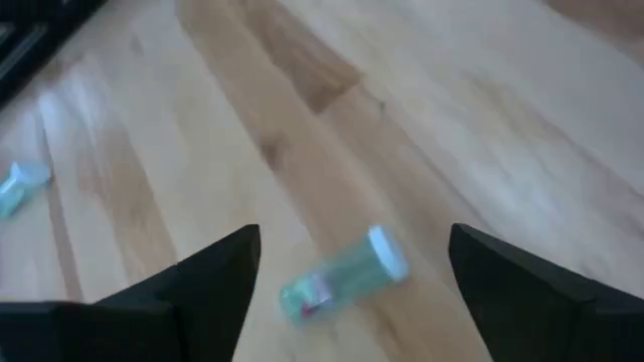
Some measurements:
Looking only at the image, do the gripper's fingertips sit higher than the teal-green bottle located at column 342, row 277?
Yes.
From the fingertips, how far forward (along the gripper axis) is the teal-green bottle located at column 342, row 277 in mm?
37 mm.
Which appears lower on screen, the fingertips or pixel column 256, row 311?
Pixel column 256, row 311.
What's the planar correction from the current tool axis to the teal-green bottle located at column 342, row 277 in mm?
Left by 3 mm, down by 43 mm.
